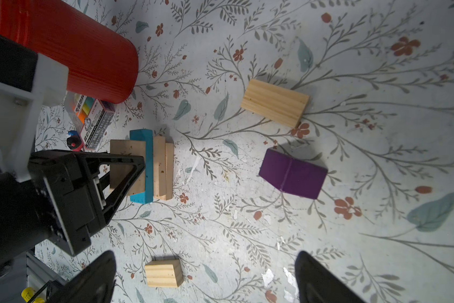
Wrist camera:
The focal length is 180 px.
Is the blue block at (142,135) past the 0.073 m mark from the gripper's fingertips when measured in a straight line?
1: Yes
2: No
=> 1
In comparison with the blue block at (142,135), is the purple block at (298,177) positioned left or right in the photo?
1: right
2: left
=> 1
